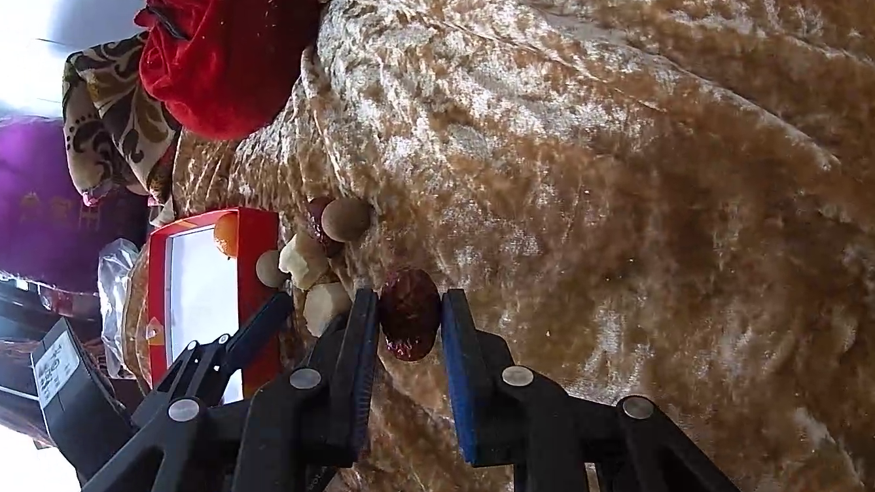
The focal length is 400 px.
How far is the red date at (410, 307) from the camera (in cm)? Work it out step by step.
Real size ≈ 2.9 cm
Opposite edges: (410, 268), (410, 362)
Apparent size = 362 − 268 = 94 px
Depth = focal length × real size / apparent size = 400 × 2.9 / 94 = 12.3 cm
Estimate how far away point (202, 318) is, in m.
0.326
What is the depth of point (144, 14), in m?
0.221
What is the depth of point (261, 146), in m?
0.280
